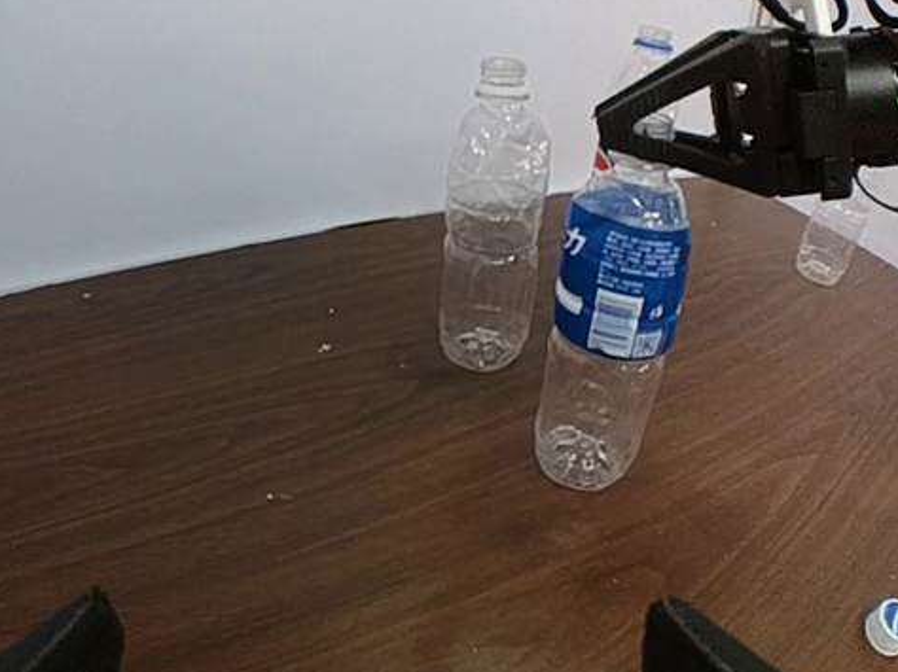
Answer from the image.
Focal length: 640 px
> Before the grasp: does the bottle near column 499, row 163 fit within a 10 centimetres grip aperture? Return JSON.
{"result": true}
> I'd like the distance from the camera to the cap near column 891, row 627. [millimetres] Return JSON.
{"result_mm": 235}
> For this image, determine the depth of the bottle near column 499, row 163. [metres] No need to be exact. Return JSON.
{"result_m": 0.36}
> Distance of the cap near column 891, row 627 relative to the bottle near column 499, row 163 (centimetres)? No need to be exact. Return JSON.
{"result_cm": 35}
